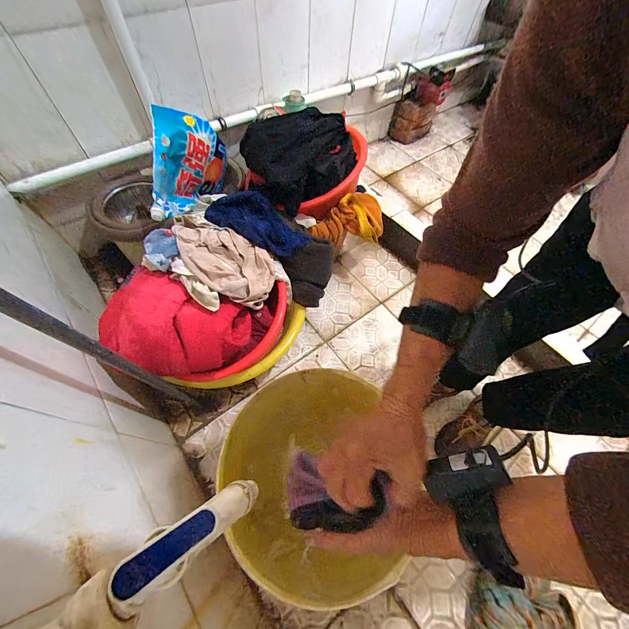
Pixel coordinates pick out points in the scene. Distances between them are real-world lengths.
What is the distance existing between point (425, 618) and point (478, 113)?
221.7 cm

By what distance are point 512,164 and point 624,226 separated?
3.54 inches

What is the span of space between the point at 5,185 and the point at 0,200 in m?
0.055

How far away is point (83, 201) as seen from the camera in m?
0.857

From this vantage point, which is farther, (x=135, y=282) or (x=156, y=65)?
(x=156, y=65)

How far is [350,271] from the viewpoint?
1.070 m

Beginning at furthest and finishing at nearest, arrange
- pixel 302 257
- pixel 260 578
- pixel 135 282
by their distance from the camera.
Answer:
pixel 302 257
pixel 135 282
pixel 260 578

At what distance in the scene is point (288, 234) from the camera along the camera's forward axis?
2.414 ft

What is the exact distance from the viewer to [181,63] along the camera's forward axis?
83.4 cm

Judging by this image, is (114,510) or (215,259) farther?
(215,259)

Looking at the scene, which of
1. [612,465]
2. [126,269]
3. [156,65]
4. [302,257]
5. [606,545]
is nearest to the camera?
[606,545]

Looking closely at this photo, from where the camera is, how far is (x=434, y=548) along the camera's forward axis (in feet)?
0.883

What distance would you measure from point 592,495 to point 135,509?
511 millimetres

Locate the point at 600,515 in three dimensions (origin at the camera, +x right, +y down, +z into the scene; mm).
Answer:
(207, 145, 208)

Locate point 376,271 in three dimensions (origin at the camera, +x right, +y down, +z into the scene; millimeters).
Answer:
(234, -162, 1079)

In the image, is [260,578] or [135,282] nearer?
[260,578]

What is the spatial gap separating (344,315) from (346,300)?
0.062 m

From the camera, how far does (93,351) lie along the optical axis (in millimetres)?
404

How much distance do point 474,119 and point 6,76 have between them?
1940mm

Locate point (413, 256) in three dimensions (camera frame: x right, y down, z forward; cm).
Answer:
(39.4, -23.0, 114.7)

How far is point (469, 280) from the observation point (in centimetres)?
28.4

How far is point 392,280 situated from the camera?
1058 millimetres

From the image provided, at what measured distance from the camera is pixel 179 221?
66.7cm
